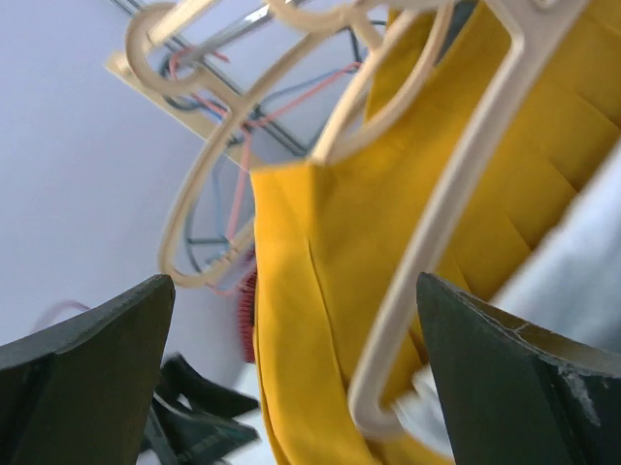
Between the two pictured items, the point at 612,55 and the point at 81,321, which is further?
the point at 612,55

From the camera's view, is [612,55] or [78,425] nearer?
[78,425]

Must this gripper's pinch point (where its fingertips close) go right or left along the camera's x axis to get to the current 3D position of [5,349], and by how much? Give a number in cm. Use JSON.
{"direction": "left", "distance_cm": 5.3}

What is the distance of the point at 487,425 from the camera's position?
0.095 m

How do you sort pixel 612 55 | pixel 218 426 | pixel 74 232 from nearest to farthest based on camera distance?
1. pixel 612 55
2. pixel 218 426
3. pixel 74 232

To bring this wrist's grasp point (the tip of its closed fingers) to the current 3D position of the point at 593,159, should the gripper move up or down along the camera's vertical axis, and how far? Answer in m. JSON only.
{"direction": "up", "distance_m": 0.061}

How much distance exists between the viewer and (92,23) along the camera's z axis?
763 millimetres

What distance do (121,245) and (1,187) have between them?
0.742 feet

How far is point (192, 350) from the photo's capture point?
95.3 cm

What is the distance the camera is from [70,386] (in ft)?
0.261

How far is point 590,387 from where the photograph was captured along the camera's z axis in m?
0.062

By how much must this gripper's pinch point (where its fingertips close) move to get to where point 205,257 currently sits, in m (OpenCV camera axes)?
(-0.234, 0.039, 0.800)

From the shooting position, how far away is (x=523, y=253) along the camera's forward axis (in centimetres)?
26.5

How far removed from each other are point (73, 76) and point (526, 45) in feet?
2.602

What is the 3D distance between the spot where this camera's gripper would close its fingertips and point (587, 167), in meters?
0.211

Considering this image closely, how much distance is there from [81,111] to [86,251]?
26.3 centimetres

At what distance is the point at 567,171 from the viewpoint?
256 millimetres

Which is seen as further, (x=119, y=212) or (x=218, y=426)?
(x=119, y=212)

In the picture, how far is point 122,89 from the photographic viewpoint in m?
0.804

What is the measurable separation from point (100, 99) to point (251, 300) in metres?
0.545

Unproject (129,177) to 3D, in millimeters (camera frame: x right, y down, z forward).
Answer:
(-362, -110, 827)

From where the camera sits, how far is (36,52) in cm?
71.5

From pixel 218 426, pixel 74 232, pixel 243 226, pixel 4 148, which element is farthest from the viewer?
pixel 243 226

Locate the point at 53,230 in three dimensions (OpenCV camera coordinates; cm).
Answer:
(-47.3, -0.4, 75.5)

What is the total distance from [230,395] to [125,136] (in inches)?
22.26

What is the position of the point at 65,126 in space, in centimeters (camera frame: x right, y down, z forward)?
(-44.8, -19.5, 75.1)

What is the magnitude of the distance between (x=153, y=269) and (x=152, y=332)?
2.642 feet
